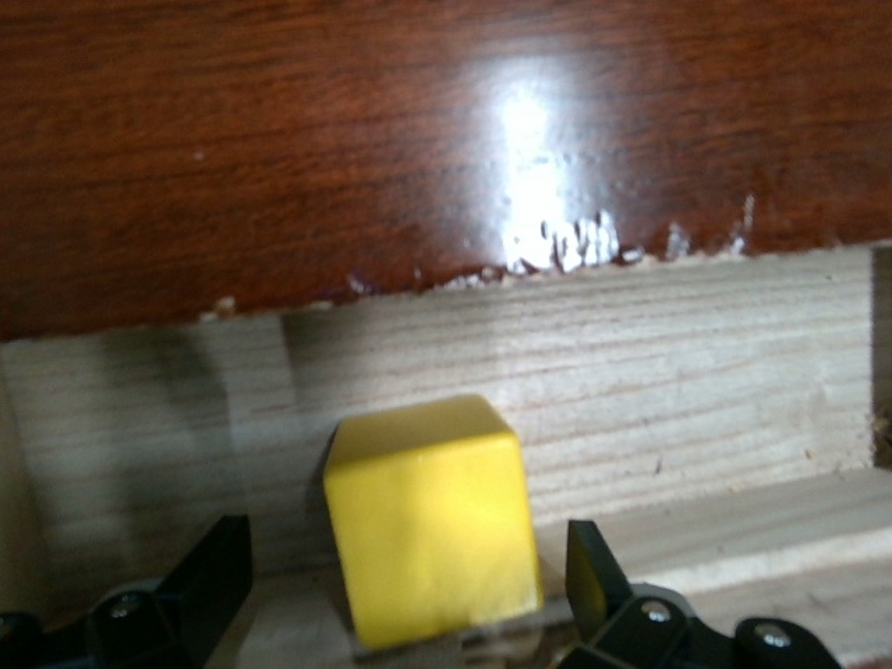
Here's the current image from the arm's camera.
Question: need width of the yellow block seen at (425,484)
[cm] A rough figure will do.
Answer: 5 cm

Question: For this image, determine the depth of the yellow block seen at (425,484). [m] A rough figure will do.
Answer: 0.13 m

